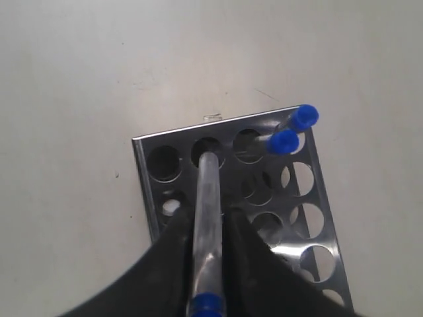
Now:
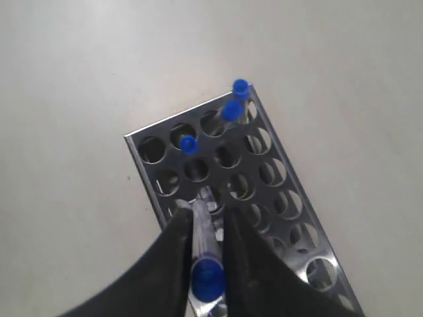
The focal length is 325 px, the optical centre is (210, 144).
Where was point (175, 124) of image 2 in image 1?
[200, 135]
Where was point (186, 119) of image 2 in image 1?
[216, 131]
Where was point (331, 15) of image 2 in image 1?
[386, 33]
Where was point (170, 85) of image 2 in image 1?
[188, 72]
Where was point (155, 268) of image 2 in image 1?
on the gripper
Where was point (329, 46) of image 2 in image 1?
[377, 69]
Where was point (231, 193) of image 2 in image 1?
hidden
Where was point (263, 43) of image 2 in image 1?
[305, 47]
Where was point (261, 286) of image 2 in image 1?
on the gripper
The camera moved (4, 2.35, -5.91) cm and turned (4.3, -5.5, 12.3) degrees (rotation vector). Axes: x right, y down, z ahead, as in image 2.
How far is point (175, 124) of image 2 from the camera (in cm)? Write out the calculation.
Match in image 1: (200, 135)
Lens distortion: small
With the camera's turn undone = (200, 135) rotated by (-4.3, 5.5, -12.3) degrees = (232, 158)
Parallax in x = 232 − 175 = 57 px
Pixels from centre = 232 − 210 = 22 px
Depth = (focal length × move right − pixels from centre × move ahead) ÷ parallax = (325 × 4 − 22 × (-5.91)) ÷ 57 = (1300 − (-130.02)) ÷ 57 = 1430.02 ÷ 57 = 25.1 cm
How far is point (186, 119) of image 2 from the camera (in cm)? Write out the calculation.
Match in image 1: (216, 131)
Lens distortion: small
With the camera's turn undone = (216, 131) rotated by (-4.3, 5.5, -12.3) degrees = (247, 151)
Parallax in x = 247 − 186 = 61 px
Pixels from centre = 247 − 210 = 37 px
Depth = (focal length × move right − pixels from centre × move ahead) ÷ parallax = (325 × 4 − 37 × (-5.91)) ÷ 61 = (1300 − (-218.67)) ÷ 61 = 1518.67 ÷ 61 = 24.9 cm
